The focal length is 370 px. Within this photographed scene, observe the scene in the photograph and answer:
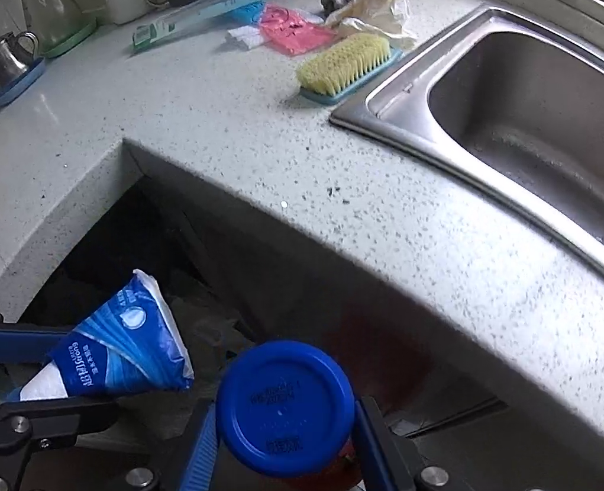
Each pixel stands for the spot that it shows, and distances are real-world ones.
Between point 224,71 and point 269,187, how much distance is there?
6.40 inches

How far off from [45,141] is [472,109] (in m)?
0.502

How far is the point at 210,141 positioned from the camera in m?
0.249

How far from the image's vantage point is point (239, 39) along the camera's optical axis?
1.060ft

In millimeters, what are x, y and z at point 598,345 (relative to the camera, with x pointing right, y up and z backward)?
(165, -45, -145)

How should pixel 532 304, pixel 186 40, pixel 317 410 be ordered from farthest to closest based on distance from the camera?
pixel 186 40
pixel 532 304
pixel 317 410

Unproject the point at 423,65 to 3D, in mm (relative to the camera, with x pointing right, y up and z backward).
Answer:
(106, 163, -281)

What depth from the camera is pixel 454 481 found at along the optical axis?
0.061m

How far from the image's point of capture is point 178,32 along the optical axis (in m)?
0.389

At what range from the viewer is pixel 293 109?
0.258m

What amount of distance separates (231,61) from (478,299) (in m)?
0.295

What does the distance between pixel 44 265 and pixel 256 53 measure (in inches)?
10.68

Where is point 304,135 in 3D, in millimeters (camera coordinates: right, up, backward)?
(2, 76, -240)

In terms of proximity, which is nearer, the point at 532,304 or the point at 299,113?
the point at 532,304

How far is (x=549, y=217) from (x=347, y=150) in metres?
0.134

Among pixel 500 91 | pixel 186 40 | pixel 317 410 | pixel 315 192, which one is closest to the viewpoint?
pixel 317 410

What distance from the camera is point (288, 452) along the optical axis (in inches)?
3.52

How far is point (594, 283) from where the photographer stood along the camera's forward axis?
6.42 inches

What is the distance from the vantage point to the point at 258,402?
9.7 cm

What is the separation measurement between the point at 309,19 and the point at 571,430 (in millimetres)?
416

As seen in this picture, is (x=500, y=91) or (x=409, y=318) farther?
(x=500, y=91)

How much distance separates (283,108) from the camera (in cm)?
26.0

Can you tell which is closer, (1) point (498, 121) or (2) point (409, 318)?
(2) point (409, 318)
